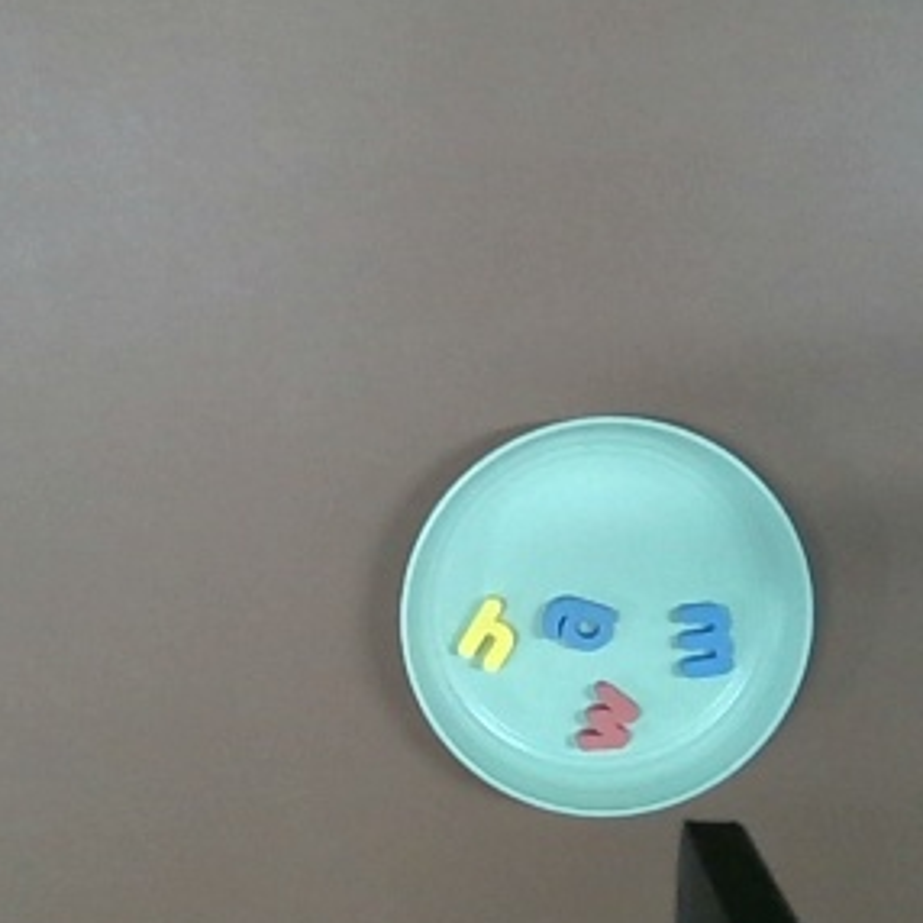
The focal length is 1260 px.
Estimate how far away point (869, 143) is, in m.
0.602
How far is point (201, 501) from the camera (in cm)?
62.7
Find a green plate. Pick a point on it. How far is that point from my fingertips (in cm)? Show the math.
Where the fingertips would meet: at (312, 883), depth ≈ 16.4 cm
Green plate: at (643, 566), depth ≈ 62.2 cm
Ahead = object depth - fingertip depth = 62.2 - 16.4 = 45.8 cm
Right of the fingertips ≈ 13.6 cm
Down from the fingertips ≈ 1.5 cm
Distance = √(ahead² + right² + down²) = √(45.8² + 13.6² + 1.5²) = 47.8 cm
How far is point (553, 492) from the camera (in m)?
0.618
